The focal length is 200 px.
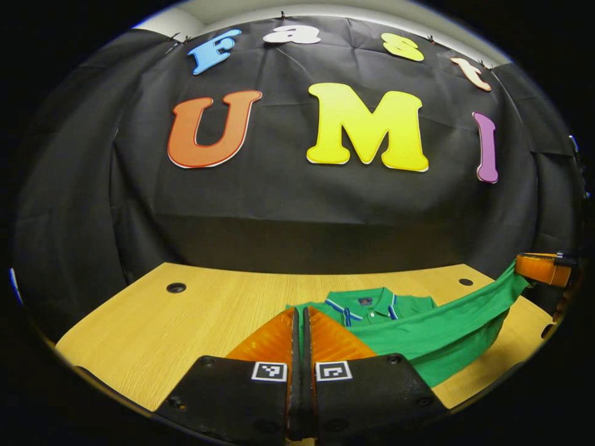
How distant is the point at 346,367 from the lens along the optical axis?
6.0cm

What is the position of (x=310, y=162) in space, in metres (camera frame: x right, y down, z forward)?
(0.032, -0.169, 0.467)

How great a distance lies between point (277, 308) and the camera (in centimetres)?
35.1

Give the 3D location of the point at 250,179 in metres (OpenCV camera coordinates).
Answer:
(-0.117, -0.124, 0.474)

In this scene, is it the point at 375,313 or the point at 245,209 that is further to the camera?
the point at 245,209

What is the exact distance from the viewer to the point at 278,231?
48.1 cm

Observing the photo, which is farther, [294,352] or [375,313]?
[375,313]

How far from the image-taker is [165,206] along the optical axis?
18.91 inches

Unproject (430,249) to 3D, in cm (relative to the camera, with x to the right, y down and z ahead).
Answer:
(40.1, 9.0, 49.6)

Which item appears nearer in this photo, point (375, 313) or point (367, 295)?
point (375, 313)

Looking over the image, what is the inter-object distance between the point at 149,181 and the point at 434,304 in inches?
33.43

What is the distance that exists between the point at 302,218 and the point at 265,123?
0.312 m

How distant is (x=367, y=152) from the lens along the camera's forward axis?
452mm

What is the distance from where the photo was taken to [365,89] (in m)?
0.433

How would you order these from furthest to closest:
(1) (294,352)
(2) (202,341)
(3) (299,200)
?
1. (3) (299,200)
2. (2) (202,341)
3. (1) (294,352)

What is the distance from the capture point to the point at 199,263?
1.705 ft

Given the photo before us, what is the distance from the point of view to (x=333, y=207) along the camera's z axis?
1.529 ft

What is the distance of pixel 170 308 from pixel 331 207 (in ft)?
1.458

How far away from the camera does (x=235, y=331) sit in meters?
0.275

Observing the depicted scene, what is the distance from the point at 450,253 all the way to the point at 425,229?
17.5 cm

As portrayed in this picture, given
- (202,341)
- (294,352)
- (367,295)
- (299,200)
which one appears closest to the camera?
(294,352)

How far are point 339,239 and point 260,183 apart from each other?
0.828 feet

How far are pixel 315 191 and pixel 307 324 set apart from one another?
1.283 feet
